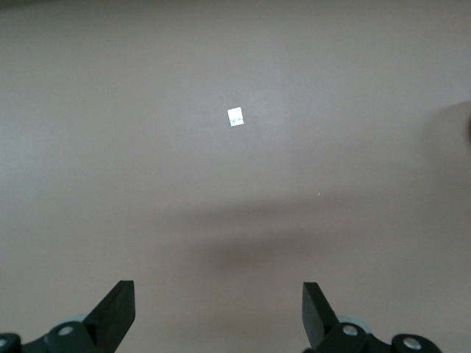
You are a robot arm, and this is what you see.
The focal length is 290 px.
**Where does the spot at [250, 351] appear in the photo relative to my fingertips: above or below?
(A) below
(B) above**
A

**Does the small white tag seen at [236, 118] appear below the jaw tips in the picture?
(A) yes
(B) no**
B

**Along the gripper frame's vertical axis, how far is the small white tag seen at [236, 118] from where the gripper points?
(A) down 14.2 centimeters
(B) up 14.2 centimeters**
B

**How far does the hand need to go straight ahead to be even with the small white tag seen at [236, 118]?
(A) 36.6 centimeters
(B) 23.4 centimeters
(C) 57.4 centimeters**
A

